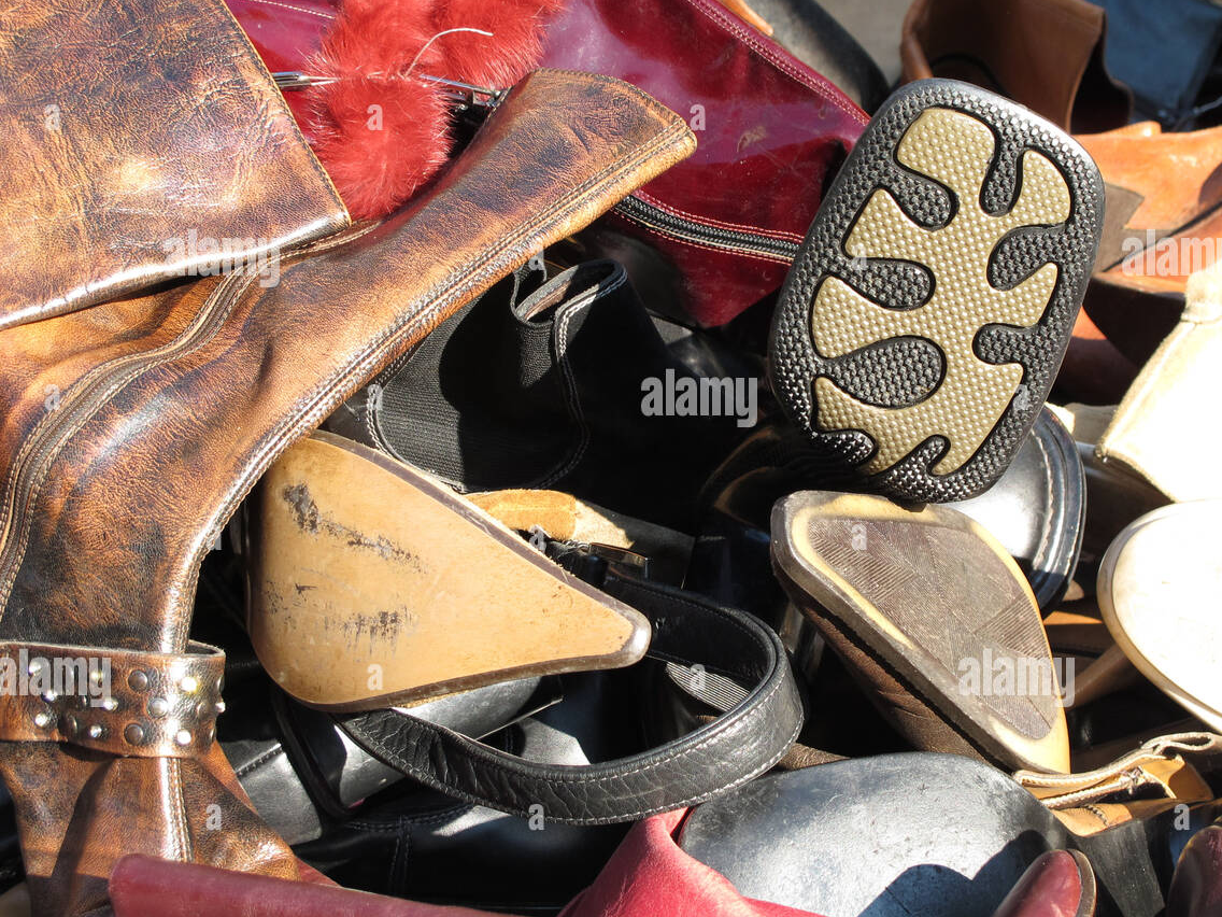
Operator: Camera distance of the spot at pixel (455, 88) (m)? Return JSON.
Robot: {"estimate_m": 0.581}
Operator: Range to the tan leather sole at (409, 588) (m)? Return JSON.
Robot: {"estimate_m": 0.480}
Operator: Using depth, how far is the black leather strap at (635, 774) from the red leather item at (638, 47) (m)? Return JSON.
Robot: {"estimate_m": 0.313}
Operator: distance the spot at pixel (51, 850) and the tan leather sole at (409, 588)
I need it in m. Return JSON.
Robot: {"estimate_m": 0.139}
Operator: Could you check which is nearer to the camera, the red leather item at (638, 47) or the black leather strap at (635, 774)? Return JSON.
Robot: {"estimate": "black leather strap"}
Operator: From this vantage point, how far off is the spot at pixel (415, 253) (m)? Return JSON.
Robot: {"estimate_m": 0.507}
